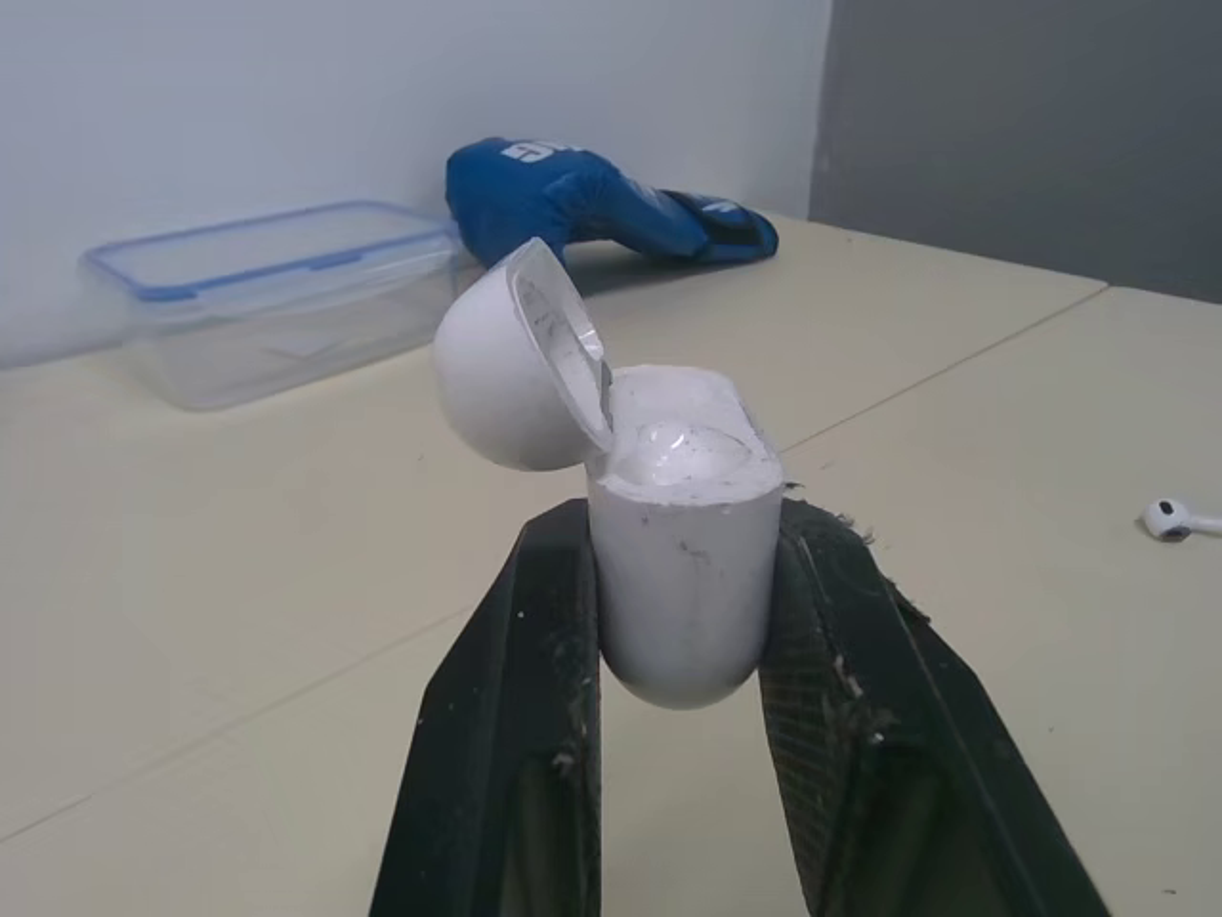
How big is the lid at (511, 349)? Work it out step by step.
Real size: about 2.0 cm
Edge pixels: (483, 278), (558, 466)
Apparent size = sqrt((558 - 483)^2 + (466 - 278)^2) = 202 px
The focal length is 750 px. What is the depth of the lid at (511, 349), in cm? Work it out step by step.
Depth = focal length * real size / apparent size = 750 * 2.0 / 202 = 7.4 cm
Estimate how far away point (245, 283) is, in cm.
40.4
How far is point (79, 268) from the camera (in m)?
0.49
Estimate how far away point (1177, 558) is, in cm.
28.6
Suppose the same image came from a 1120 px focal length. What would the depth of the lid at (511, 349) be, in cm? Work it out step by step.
Depth = focal length * real size / apparent size = 1120 * 2.0 / 202 = 11.1 cm
